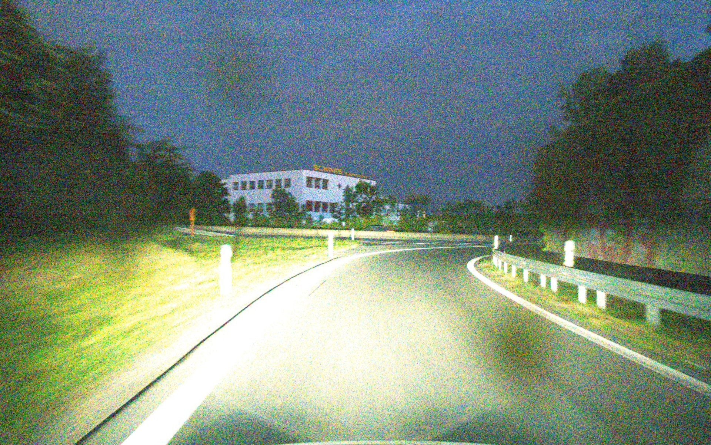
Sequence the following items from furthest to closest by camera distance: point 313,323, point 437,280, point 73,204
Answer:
point 437,280 > point 73,204 > point 313,323

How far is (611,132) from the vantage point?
47.1 feet

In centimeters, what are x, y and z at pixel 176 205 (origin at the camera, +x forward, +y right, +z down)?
(1879, -583, -41)

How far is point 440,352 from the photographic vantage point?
7365mm

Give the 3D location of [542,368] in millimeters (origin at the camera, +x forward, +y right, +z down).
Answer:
(6694, 2026, 1588)

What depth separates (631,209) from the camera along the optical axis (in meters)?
13.9

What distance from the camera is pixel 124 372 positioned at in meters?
6.05

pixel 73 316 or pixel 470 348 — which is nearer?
pixel 470 348

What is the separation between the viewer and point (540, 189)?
22038 mm

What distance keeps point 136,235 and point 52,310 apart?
7.48 metres

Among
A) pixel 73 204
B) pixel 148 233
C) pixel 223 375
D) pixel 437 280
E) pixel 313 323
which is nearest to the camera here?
pixel 223 375

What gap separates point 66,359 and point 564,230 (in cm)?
1686

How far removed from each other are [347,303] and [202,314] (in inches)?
117

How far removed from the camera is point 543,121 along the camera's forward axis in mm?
49853

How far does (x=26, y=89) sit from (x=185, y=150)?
10.3 m

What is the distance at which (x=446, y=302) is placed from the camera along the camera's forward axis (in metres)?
12.4

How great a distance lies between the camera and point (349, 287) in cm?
1433

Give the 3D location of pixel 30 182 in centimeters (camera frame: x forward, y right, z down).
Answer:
(1147, -634, -66)

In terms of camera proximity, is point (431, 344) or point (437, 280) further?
point (437, 280)

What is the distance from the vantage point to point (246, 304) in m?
11.3

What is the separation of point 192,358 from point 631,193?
1112cm

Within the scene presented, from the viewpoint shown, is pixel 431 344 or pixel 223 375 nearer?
pixel 223 375

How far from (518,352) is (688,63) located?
23.6ft
